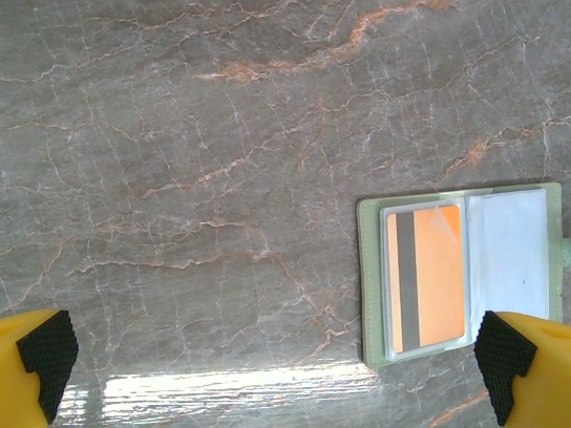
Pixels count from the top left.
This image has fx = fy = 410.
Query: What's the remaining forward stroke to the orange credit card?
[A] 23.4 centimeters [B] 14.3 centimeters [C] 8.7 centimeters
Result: [B] 14.3 centimeters
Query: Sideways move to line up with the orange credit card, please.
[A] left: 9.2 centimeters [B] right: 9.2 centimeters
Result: [B] right: 9.2 centimeters
